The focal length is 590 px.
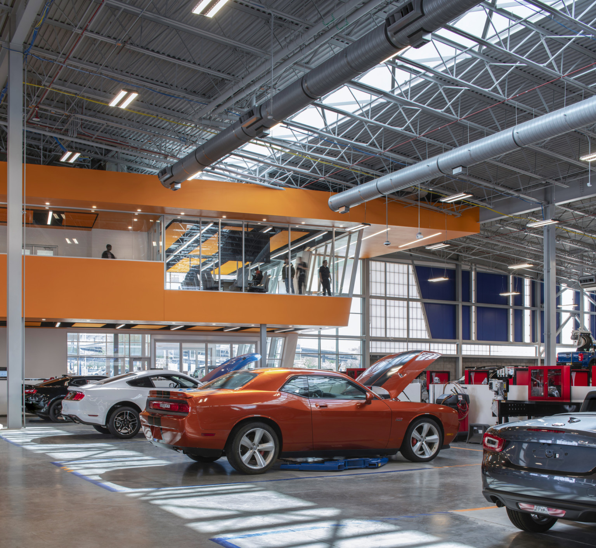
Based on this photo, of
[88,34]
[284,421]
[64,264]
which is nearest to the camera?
[284,421]

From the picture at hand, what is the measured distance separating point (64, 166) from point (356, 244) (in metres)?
11.6

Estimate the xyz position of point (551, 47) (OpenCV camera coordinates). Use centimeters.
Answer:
(639, -571, 1484)

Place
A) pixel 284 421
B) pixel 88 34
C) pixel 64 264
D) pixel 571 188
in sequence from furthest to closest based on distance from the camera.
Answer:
1. pixel 571 188
2. pixel 64 264
3. pixel 88 34
4. pixel 284 421

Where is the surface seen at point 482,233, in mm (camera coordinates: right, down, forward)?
(10424, -2297, 33156)

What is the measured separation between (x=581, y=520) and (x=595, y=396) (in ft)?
6.16

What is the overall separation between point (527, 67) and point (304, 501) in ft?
43.7

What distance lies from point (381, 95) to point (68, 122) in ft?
31.2

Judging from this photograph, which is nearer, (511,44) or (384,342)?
(511,44)

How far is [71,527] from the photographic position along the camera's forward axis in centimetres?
505

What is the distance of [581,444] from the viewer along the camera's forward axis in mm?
4445

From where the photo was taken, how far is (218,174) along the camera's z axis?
858 inches

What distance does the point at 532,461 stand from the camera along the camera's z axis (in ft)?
15.4

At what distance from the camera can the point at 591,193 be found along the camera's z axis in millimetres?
21828

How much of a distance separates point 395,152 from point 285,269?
5.80 metres

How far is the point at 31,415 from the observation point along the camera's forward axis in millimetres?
19203

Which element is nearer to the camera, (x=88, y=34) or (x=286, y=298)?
(x=88, y=34)

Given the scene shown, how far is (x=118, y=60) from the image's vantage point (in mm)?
15156

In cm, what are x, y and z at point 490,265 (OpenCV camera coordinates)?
(1379, -58, 4209)

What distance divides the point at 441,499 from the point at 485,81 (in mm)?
13111

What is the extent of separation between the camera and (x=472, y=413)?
13609mm

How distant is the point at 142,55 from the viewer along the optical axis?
49.0ft

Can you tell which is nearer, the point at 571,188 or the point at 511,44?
the point at 511,44
